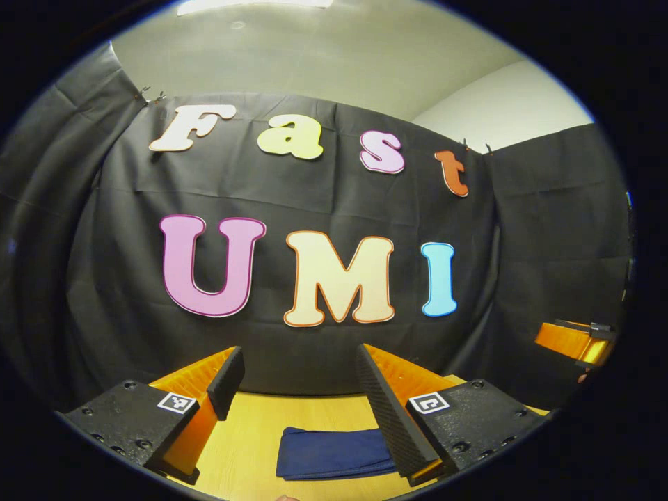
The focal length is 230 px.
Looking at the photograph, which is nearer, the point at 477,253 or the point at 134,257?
the point at 134,257

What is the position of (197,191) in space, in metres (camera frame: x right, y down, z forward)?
(-0.368, -0.189, 0.511)

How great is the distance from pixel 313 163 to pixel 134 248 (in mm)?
596

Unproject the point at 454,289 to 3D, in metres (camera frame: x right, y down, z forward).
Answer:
(0.419, 0.145, 0.675)

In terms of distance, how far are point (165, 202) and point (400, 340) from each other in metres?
0.843

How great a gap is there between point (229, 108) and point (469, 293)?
1.084 m

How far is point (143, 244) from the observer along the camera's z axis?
455mm

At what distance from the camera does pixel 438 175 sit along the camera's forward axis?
0.687 meters

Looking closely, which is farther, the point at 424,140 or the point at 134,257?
the point at 424,140

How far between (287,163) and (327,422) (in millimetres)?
845

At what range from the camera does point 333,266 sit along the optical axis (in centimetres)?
60.5

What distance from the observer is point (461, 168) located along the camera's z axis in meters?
0.703

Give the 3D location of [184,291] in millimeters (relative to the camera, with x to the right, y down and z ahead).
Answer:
(-397, 126, 488)

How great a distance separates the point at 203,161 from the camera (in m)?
0.511

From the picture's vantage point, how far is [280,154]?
580mm

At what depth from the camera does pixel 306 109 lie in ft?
1.952

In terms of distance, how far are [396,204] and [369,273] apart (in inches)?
9.87

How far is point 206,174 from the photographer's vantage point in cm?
51.7

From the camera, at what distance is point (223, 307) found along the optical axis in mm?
512

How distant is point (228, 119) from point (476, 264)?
98.8cm

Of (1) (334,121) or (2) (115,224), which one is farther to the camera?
(1) (334,121)
